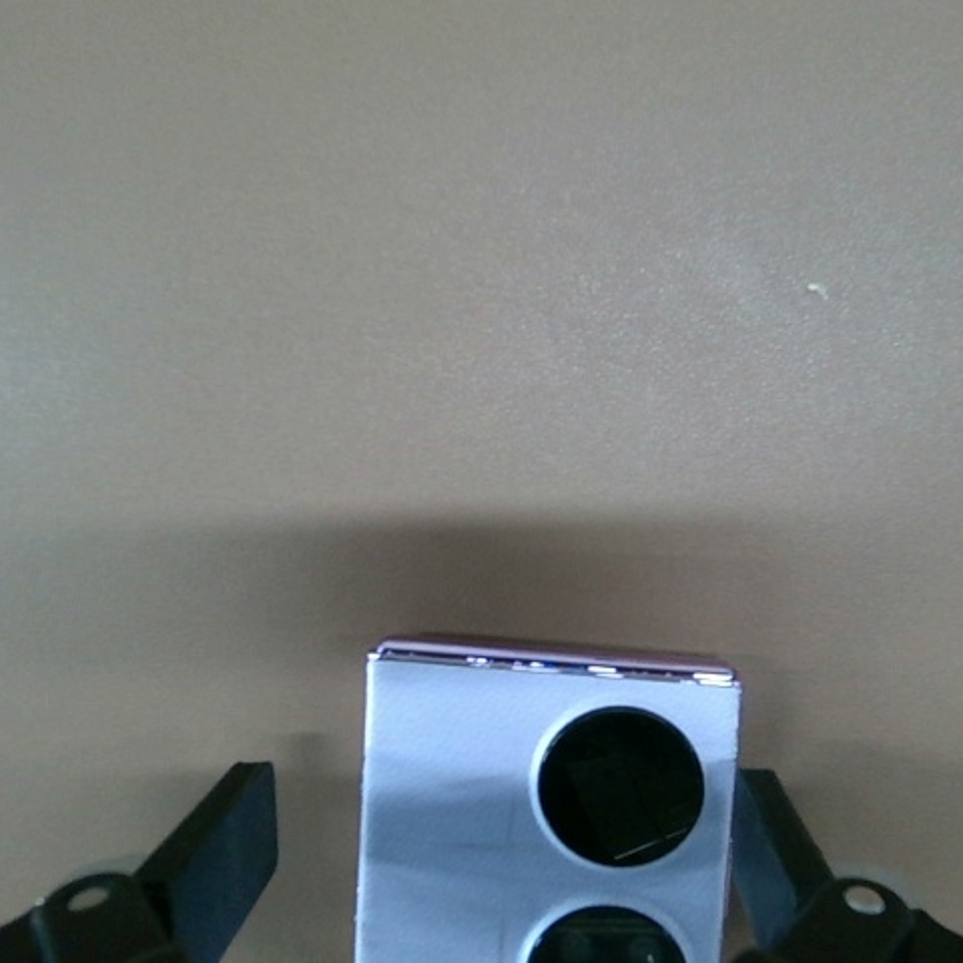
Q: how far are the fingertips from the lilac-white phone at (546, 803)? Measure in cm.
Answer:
Roughly 1.6 cm.
